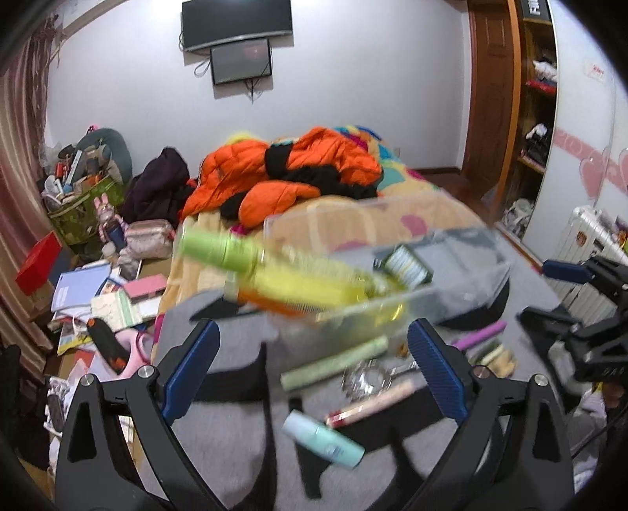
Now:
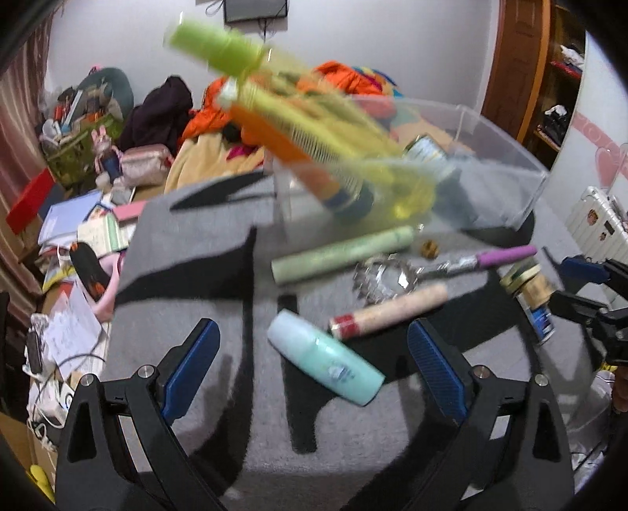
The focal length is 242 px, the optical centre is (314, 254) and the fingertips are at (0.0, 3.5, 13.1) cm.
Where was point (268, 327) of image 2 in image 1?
[283, 423]
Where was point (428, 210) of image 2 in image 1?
[403, 315]
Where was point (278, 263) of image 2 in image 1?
[285, 376]
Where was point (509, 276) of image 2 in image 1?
[473, 360]
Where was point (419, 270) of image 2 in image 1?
[393, 371]
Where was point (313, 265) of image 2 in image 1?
[312, 377]
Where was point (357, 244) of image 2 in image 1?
[343, 358]
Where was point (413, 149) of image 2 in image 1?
[390, 262]
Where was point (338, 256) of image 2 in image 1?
[329, 369]
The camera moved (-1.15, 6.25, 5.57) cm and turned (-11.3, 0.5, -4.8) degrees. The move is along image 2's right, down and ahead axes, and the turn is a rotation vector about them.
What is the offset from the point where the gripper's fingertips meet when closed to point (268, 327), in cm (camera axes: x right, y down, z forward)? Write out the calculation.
In image 1: (283, 423)
Lens distortion: too large to triangulate
Depth ~ 14.6 cm
Right of the camera ~ -2.9 cm
Down from the camera ~ 4.6 cm
From the fingertips = (right, down, depth) - fingertips = (-2.9, 4.6, 14.6) - (0.0, 3.5, 13.1) = (-2.9, 1.1, 1.5) cm
Is that point where the fingertips would close? maybe
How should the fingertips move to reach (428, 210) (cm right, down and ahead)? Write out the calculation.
In image 1: (403, 315)
Lens distortion: too large to triangulate
Depth ~ 17.0 cm
Right of the camera ~ 8.9 cm
Down from the camera ~ -3.4 cm
From the fingertips = (right, down, depth) - fingertips = (8.9, -3.4, 17.0) - (0.0, 3.5, 13.1) = (8.9, -6.9, 3.9) cm
Is that point where the fingertips would close? no
